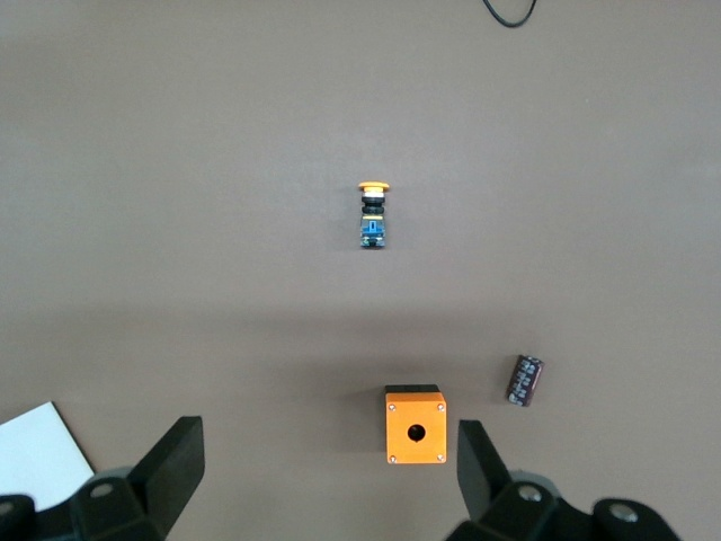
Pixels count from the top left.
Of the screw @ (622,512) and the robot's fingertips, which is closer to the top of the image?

The robot's fingertips are nearer the top of the image than the screw @ (622,512).

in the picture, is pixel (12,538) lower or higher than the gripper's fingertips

Pixel (12,538) is lower in the picture.

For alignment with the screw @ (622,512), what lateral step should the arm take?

Maybe 6.7 cm right.

